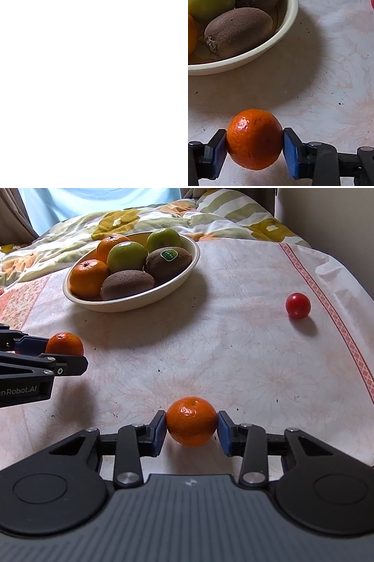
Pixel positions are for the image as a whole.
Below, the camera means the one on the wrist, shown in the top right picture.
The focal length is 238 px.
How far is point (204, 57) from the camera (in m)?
0.230
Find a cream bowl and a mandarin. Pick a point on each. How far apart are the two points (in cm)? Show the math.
Cream bowl: at (289, 20), depth ≈ 21.6 cm
Mandarin: at (254, 139), depth ≈ 13.0 cm
Difference in the image plane ≈ 9.5 cm
Depth difference = 21.6 − 13.0 = 8.6 cm
Distance = √(difference in the image plane² + depth difference²) = √(9.5² + 8.6²) = 12.8 cm
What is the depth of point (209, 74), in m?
0.204
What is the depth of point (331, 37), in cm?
25.6
